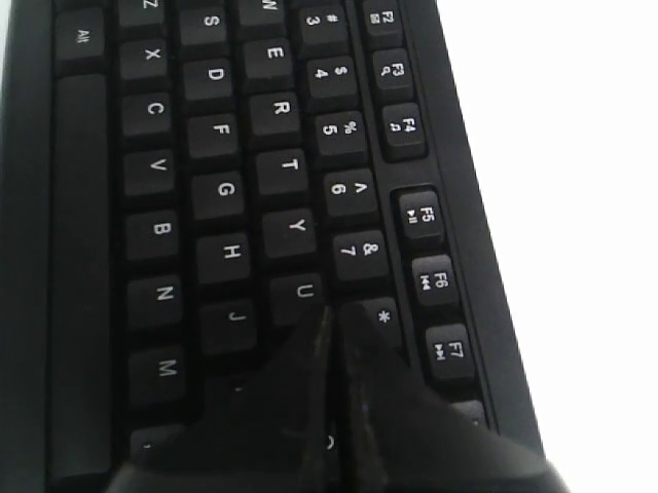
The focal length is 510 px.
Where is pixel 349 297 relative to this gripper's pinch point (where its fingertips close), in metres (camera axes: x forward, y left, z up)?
(0.021, -0.004, 0.014)

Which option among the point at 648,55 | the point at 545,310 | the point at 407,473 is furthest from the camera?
the point at 648,55

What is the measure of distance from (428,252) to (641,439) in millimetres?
79

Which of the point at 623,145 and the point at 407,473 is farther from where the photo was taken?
the point at 623,145

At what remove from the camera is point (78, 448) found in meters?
0.13

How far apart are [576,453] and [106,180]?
0.508ft

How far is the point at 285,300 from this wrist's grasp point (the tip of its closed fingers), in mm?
27

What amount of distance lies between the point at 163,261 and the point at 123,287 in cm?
1.3

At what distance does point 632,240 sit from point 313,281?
0.331 feet

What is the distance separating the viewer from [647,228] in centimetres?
16.0

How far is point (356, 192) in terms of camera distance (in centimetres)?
14.8

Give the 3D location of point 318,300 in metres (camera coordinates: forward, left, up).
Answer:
(0.139, 0.003, -0.020)

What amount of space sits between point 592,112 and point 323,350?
133 millimetres

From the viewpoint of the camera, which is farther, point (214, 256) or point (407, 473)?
point (214, 256)

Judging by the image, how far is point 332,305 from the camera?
0.14 metres

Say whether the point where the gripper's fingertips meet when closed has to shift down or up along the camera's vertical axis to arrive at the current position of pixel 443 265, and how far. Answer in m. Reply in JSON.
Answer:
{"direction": "up", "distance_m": 0.023}

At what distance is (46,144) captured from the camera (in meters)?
0.16

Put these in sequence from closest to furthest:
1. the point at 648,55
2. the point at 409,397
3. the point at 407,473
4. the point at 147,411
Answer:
the point at 407,473
the point at 409,397
the point at 147,411
the point at 648,55

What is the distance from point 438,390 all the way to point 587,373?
1.94 inches

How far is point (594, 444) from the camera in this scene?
14.4 cm

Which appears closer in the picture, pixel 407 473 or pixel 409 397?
pixel 407 473

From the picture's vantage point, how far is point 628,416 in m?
0.14

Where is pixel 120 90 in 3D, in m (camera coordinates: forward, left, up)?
(0.159, 0.064, 0.042)

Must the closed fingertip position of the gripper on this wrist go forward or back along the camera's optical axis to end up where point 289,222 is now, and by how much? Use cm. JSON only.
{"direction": "forward", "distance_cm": 2.5}

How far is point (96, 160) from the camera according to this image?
0.15 metres

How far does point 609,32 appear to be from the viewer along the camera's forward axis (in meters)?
0.18

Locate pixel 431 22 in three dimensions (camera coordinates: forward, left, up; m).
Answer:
(0.169, -0.034, 0.068)
